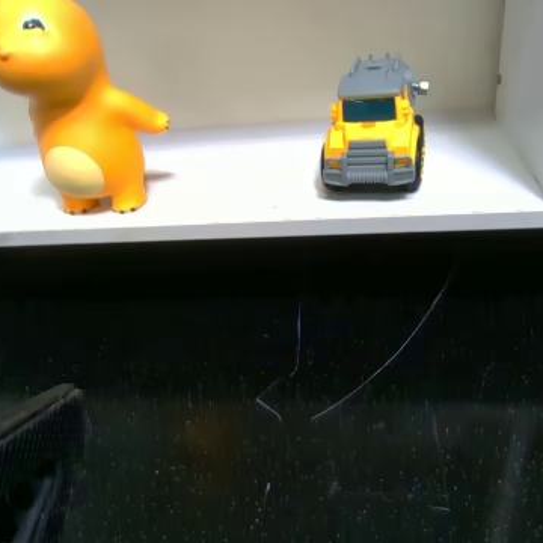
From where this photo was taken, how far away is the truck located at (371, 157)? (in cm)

28.7

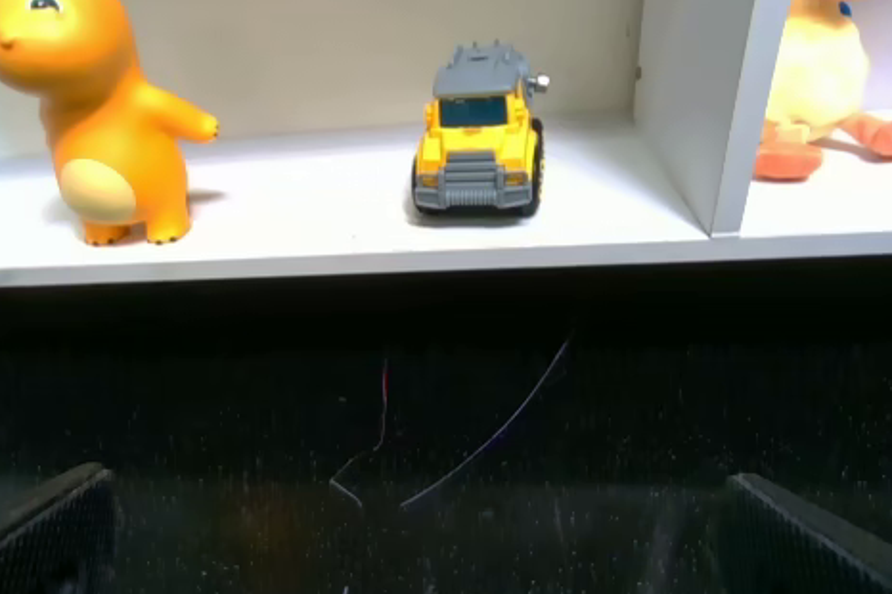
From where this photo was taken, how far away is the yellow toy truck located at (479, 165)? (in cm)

28.5

